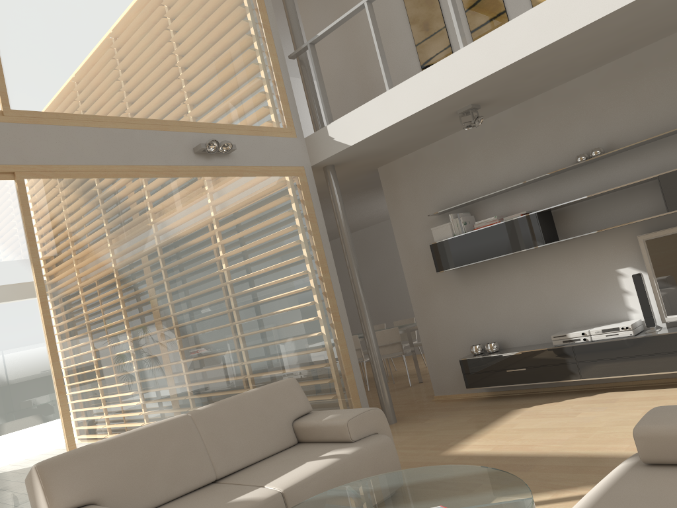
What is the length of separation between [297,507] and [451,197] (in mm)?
4015

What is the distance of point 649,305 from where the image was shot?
4765mm

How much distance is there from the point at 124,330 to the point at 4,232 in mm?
1025

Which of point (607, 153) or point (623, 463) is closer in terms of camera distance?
point (623, 463)

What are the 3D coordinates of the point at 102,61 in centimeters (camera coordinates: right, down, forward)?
(-186, -151, 461)

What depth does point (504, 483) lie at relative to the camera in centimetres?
245

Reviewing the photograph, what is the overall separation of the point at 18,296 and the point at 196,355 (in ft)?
4.38

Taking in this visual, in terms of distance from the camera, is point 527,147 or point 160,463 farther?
point 527,147

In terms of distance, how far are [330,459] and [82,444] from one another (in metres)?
1.72

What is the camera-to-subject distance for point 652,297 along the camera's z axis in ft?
16.0

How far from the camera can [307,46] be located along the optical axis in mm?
5874

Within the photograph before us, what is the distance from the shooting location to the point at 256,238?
5256 mm

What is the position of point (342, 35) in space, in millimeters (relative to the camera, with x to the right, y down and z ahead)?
(43, -2585, 6936)

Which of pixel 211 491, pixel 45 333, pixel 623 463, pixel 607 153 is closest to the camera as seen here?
pixel 623 463

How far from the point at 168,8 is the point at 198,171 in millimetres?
1505

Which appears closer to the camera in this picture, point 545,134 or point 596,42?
point 596,42

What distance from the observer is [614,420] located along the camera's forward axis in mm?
4211

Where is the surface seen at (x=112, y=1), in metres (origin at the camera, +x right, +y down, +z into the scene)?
(-1.85, -2.06, 4.80)

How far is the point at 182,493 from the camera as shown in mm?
3273

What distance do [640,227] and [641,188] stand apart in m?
0.32

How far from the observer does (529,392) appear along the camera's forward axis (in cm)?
571

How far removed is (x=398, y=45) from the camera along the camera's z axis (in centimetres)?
638

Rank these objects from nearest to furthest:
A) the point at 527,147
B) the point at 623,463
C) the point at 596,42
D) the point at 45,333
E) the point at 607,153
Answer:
the point at 623,463, the point at 45,333, the point at 596,42, the point at 607,153, the point at 527,147
